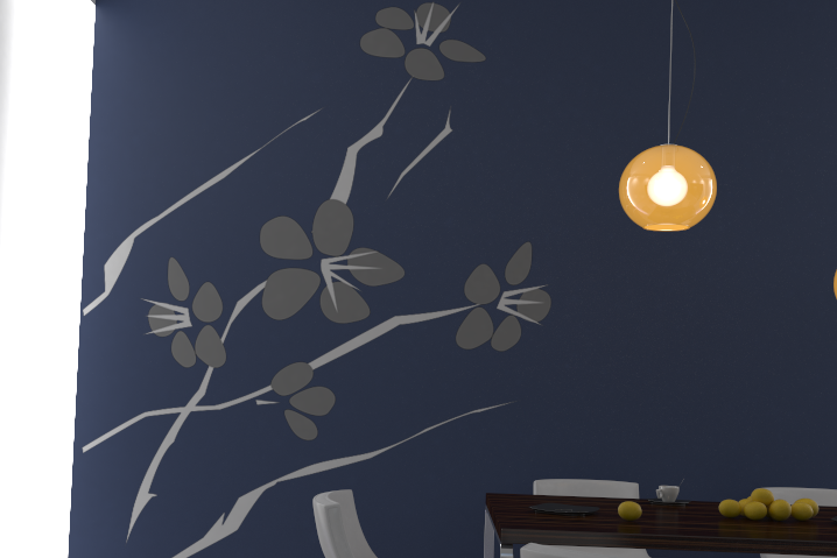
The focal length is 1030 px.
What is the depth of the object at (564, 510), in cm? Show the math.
Opposite edges: (530, 506), (595, 512)
Real size ≈ 24.1 cm
Apparent size = √((595 − 530)² + (512 − 506)²) = 65 px
Distance from the camera = focal length × real size ÷ apparent size = 1030 × 24.1 ÷ 65 = 381.9 cm
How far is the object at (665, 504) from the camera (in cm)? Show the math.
Opposite edges: (647, 501), (688, 503)
Real size ≈ 16.8 cm
Apparent size = √((688 − 647)² + (503 − 501)²) = 41 px
Distance from the camera = focal length × real size ÷ apparent size = 1030 × 16.8 ÷ 41 = 422.0 cm
